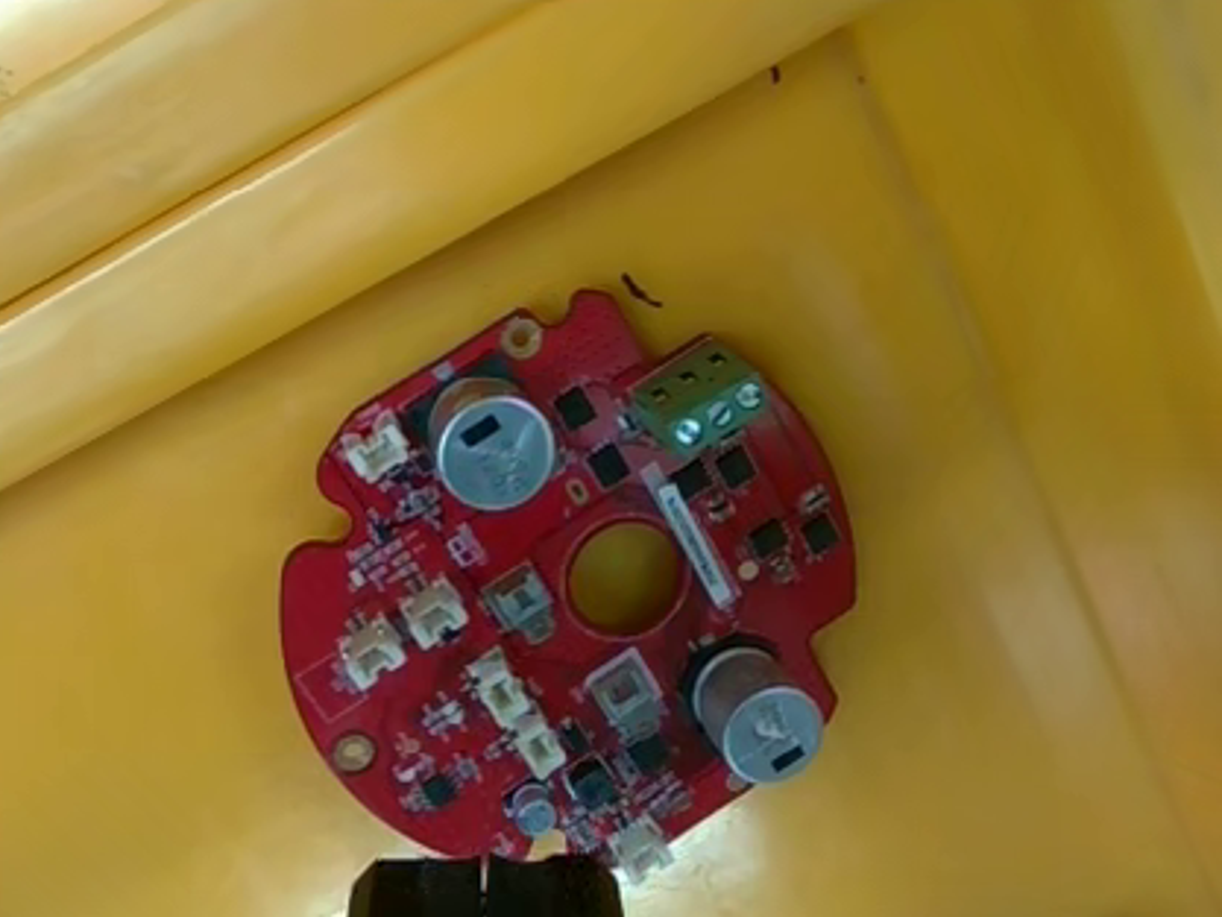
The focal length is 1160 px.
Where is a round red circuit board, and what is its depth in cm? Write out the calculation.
Location: (561, 599)
Edges: (320, 754), (817, 444)
Span in the image = sqrt((817 - 320)^2 + (754 - 444)^2) = 586 px
Real span: about 9.2 cm
Depth = focal length * real span / span in the image = 1160 * 9.2 / 586 = 18.2 cm
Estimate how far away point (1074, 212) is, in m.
0.130
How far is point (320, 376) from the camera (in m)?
0.179
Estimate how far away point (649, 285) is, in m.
0.178
